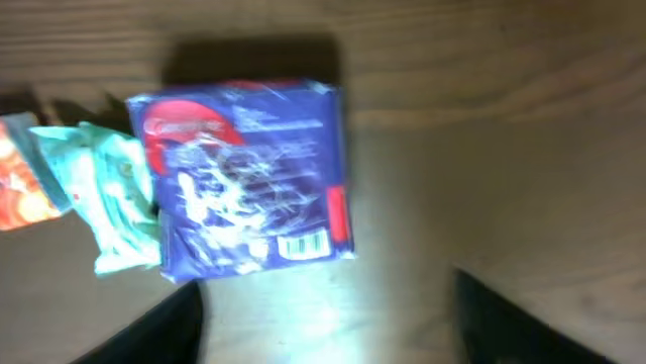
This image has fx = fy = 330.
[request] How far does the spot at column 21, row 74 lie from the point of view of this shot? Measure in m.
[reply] 0.227 m
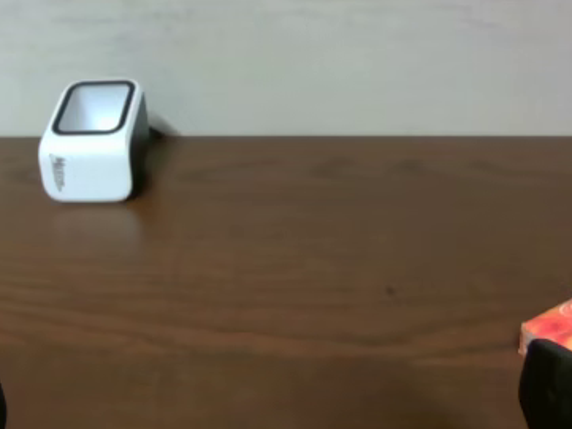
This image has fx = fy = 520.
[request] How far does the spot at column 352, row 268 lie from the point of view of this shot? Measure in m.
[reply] 0.403 m
